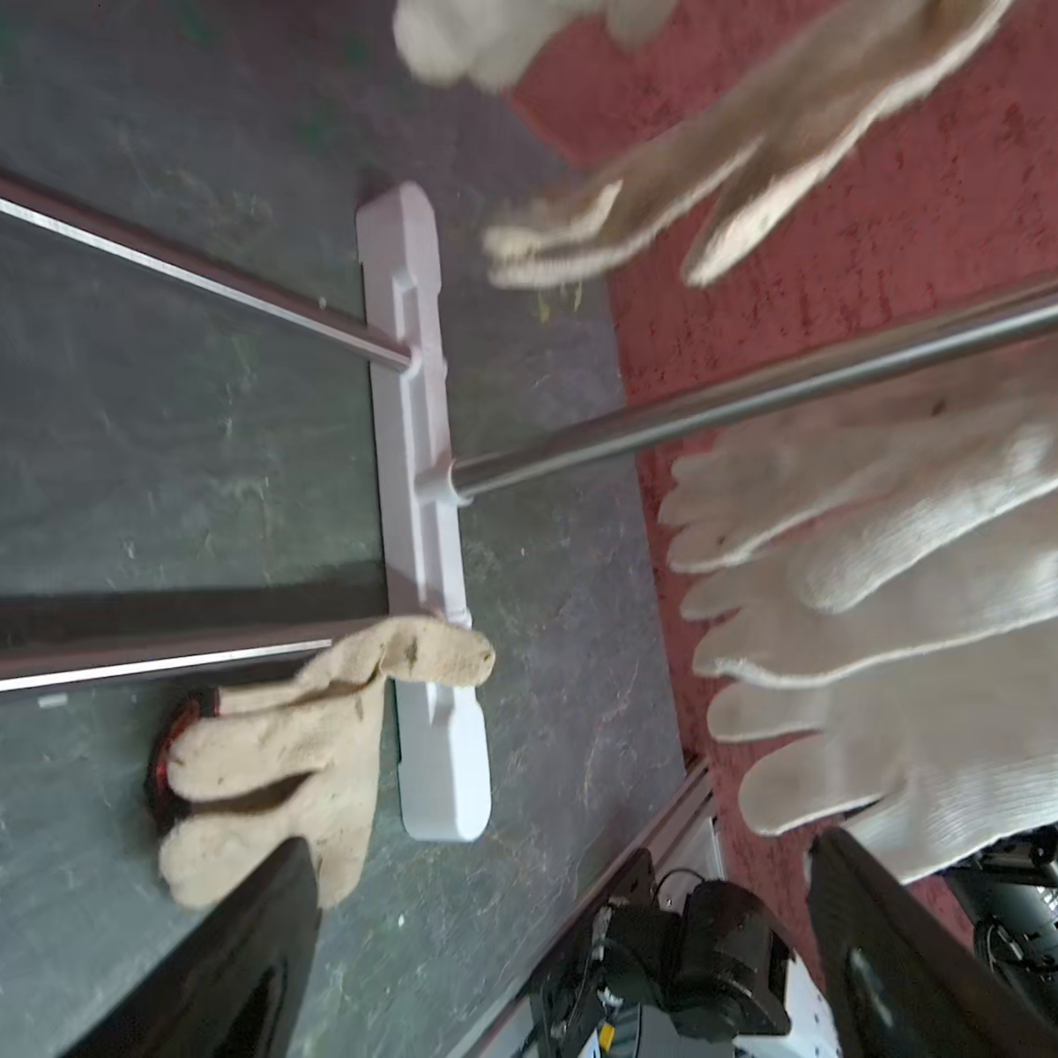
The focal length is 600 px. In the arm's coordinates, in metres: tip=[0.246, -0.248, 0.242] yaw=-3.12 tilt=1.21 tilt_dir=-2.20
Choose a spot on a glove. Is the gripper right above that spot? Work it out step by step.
Glove: at (291, 729)
Going straight down, the gripper lands at: (4, 814)
Error right in the image ≈ 0.079 m
Error up in the image ≈ 0.029 m
Image right, in the arm's axes = (cos(yaw), sin(yaw)) = (cos(-3.12), sin(-3.12)) = (-1.000, -0.022)
Image up, in the arm's axes = (-sin(yaw), cos(yaw)) = (0.022, -1.000)
Move = error right × image right + error up × image up = 0.079 × (-1.000, -0.022) + 0.029 × (0.022, -1.000) = (-0.078, -0.031) m
Target = tip + move = (0.246, -0.248) + (-0.078, -0.031) = (0.168, -0.279) m
Distance to move = √((-0.078)² + (-0.031)²) = 0.084 m
Lined up (within 0.02 m)? 0.084 ≥ 0.02, so no
